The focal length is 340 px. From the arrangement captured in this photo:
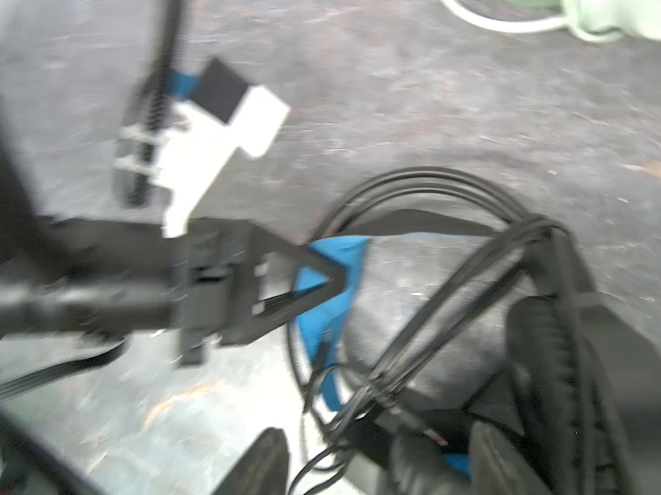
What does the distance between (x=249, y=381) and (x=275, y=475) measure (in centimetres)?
20.5

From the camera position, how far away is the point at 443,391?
8.72 inches

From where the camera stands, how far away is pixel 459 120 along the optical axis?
0.24 meters

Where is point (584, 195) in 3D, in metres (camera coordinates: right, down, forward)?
(0.173, -0.033, 0.204)

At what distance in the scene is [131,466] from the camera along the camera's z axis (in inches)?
12.13

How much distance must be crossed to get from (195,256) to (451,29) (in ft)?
0.81

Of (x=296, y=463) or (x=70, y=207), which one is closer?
(x=296, y=463)

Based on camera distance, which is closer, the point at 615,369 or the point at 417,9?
the point at 615,369

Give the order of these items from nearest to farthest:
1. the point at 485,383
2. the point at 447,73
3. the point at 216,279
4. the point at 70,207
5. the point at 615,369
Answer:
the point at 615,369 → the point at 216,279 → the point at 485,383 → the point at 447,73 → the point at 70,207

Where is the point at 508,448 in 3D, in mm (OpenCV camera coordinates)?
(43, 45, 73)

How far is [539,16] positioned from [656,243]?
6.86 inches

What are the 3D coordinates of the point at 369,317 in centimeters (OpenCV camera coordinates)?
(3.0, 5.0, 24.9)

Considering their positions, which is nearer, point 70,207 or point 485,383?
point 485,383

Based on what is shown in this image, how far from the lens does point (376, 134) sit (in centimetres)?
26.7

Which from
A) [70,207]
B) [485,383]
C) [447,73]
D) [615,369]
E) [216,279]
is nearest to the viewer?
[615,369]

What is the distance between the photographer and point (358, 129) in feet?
0.90

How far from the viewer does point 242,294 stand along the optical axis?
189 millimetres

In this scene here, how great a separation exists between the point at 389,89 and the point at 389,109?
0.02 metres

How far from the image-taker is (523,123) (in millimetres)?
226

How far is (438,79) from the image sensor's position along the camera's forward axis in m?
0.25

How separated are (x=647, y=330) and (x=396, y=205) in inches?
7.13

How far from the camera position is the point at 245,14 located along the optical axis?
0.33 meters

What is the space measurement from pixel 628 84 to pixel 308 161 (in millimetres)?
239
